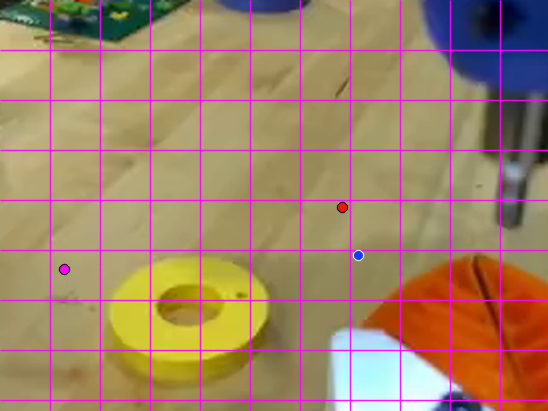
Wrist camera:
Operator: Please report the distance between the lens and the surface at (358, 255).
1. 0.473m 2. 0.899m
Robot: 1. 0.473m
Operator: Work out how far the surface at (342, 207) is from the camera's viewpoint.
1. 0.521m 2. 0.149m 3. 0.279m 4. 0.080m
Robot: 1. 0.521m
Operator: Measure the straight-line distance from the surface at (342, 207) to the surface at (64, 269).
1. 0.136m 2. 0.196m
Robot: 2. 0.196m
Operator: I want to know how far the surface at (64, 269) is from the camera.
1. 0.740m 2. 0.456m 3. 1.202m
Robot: 2. 0.456m
